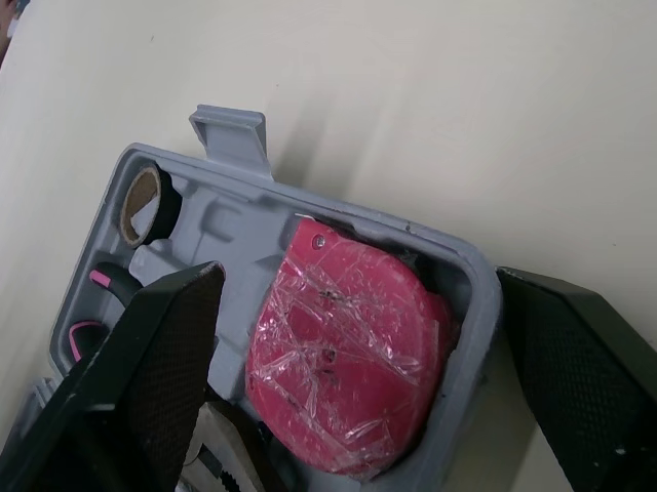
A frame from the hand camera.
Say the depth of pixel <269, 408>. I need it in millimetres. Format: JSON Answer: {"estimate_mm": 114}
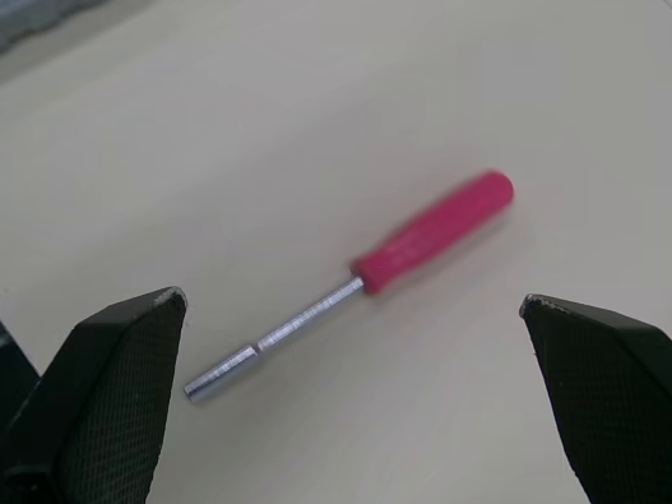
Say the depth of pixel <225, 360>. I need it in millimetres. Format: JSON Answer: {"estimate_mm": 201}
